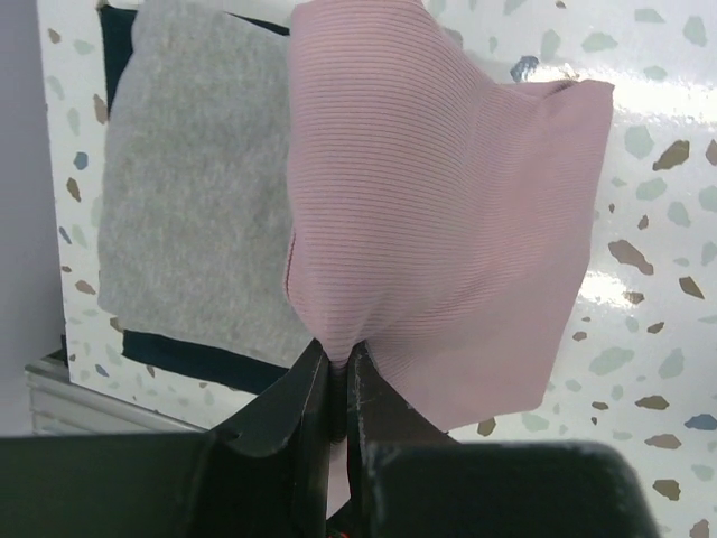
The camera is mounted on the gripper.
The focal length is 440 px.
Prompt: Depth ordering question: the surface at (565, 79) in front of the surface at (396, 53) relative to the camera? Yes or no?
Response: No

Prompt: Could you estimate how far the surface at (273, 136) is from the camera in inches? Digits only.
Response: 10.1

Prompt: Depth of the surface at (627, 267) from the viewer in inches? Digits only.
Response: 10.4

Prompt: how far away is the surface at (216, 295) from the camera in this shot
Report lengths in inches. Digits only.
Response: 12.0

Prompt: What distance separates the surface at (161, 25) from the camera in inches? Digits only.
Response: 10.0

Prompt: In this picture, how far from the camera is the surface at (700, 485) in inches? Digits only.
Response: 11.5

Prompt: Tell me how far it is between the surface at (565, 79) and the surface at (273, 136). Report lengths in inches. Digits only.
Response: 6.6

